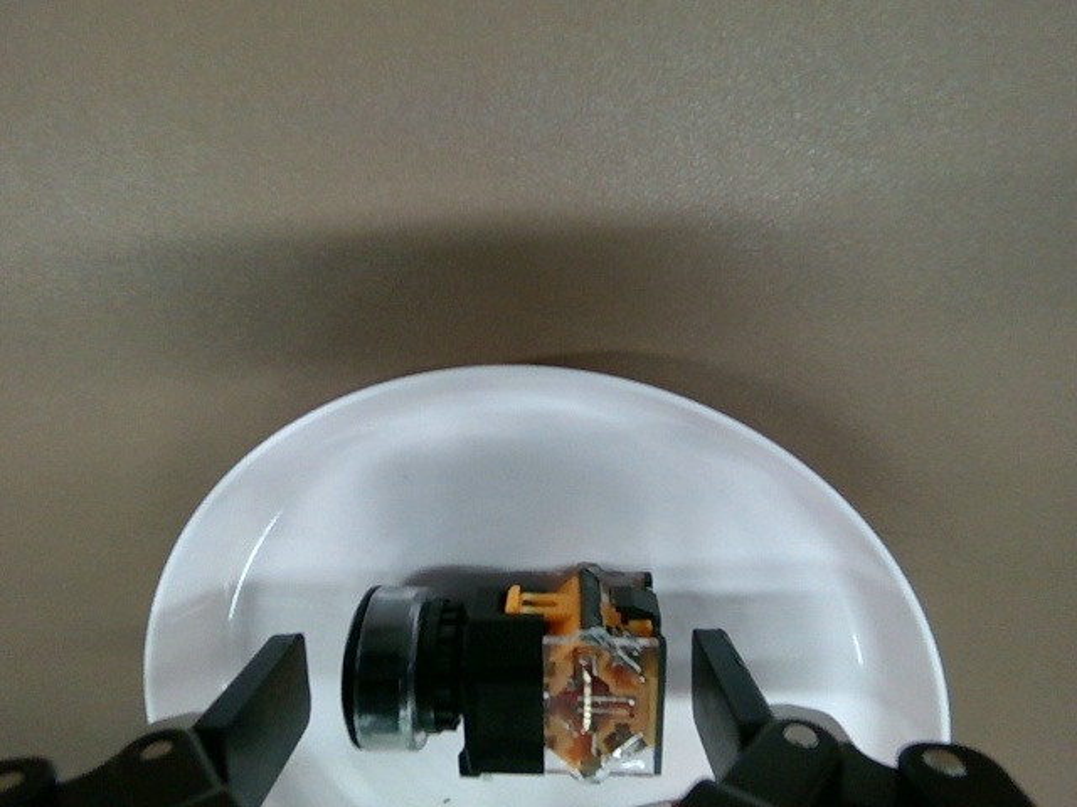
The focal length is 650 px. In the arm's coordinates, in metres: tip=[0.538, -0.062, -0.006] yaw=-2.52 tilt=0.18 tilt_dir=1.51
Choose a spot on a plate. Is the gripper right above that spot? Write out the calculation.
Plate: pixel (446, 474)
Spot straight below the gripper: (499, 643)
Error right in the picture ≈ -0.010 m
Error up in the picture ≈ 0.046 m
Picture right, in the arm's axes = (cos(yaw), sin(yaw)) = (cos(-2.52), sin(-2.52)) = (-0.813, -0.582)
Picture up, in the arm's axes = (-sin(yaw), cos(yaw)) = (0.582, -0.813)
Move = error right * picture right + error up * picture up = -0.010 * (-0.813, -0.582) + 0.046 * (0.582, -0.813) = (0.035, -0.032) m
New position = tip + move = (0.538, -0.062) + (0.035, -0.032) = (0.573, -0.094) m
Length of the move = sqrt(0.035^2 + (-0.032)^2) = 0.047 m
Lined up (within 0.02 m)? 0.047 >= 0.02, so no
